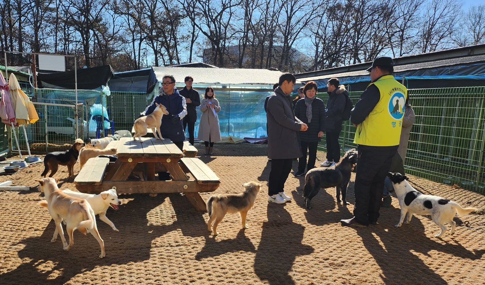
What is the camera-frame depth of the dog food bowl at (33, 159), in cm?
798.8
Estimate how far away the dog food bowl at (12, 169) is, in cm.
694.1
